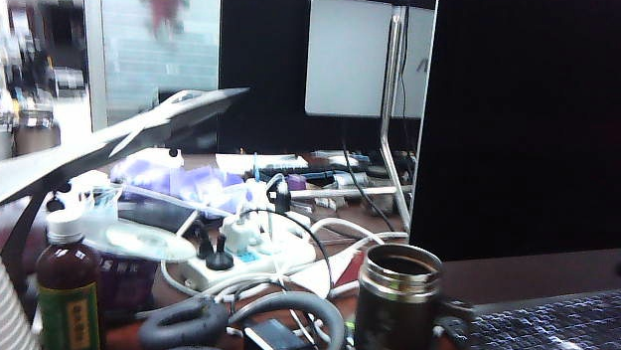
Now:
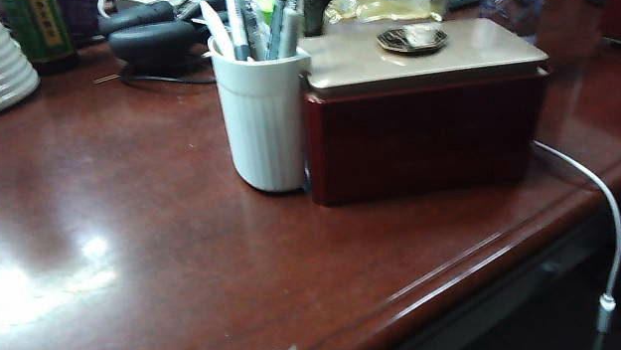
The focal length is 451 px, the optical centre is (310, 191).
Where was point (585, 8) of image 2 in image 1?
out of view
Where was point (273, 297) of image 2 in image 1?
out of view
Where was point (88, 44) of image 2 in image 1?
[128, 322]
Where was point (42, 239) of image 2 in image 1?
out of view
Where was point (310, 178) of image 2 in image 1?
out of view
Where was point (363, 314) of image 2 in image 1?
out of view
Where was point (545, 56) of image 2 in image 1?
out of view
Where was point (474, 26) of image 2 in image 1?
out of view
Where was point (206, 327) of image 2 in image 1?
out of view
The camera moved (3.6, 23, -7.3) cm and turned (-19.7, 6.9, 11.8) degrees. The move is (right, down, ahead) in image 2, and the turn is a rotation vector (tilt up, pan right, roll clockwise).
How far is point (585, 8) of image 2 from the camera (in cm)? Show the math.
In image 1: out of view, so can't triangulate
Depth ≈ 62.4 cm
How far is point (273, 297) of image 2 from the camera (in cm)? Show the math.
In image 1: out of view, so can't triangulate
Depth ≈ 25.2 cm
